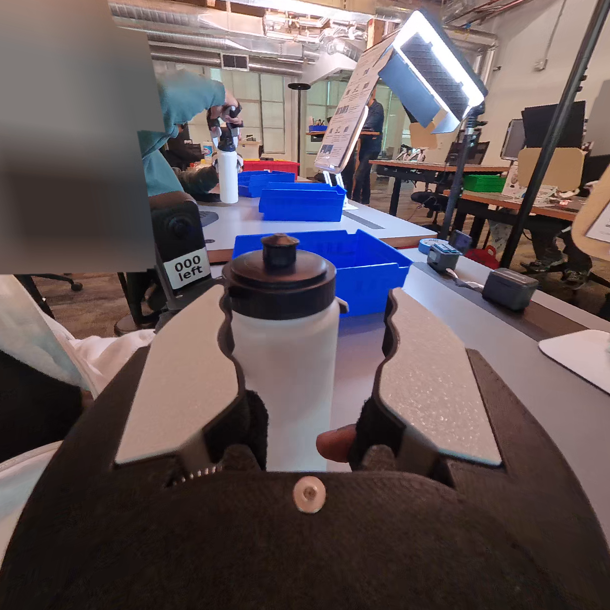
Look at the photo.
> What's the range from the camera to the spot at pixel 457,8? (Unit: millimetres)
3845 mm.
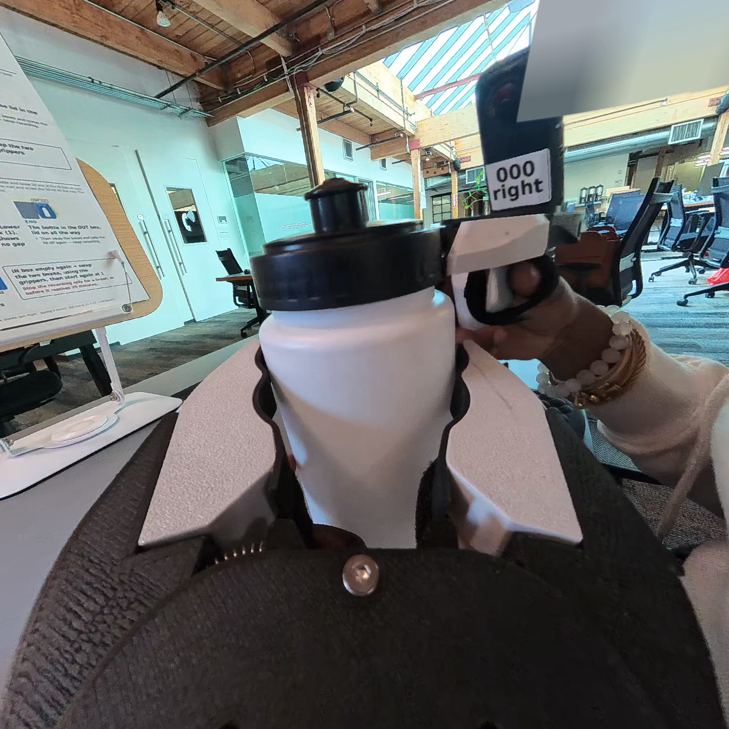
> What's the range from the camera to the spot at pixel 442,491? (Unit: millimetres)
75 mm.
